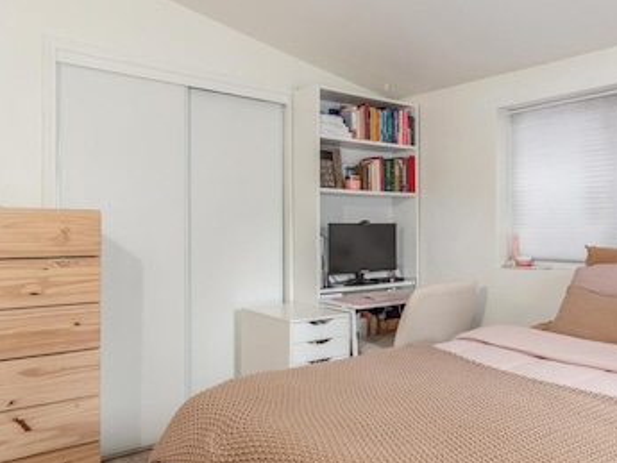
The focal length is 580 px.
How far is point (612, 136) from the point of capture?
2.87 m

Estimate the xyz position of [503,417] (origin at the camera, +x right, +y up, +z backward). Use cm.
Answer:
(47, -45, -134)

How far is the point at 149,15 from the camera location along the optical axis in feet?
10.4

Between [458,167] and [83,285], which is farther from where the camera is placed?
[458,167]

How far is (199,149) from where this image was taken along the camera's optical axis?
3.34 meters

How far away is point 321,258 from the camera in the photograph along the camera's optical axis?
11.8 feet

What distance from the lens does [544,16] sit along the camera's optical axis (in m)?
2.57

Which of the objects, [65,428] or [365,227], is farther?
[365,227]

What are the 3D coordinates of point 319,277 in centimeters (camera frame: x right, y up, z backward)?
(8, -28, -344)

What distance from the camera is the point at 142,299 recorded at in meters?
3.14

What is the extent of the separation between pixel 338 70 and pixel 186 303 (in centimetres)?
171

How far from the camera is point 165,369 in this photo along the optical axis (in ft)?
10.6

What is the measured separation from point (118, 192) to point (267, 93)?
3.40 ft

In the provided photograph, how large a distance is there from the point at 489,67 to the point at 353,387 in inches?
89.3

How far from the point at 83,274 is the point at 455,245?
6.94 feet

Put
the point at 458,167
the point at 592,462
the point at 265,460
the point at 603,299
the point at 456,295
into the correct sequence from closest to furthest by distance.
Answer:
the point at 592,462
the point at 265,460
the point at 603,299
the point at 456,295
the point at 458,167

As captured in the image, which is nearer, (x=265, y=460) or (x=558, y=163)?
(x=265, y=460)

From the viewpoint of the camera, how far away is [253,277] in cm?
351

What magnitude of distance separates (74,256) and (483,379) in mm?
1702

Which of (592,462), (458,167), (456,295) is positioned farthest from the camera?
(458,167)

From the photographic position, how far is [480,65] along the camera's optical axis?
3.20 m

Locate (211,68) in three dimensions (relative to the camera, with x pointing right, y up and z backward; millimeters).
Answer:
(-516, 904, -3350)

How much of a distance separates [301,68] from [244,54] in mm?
385
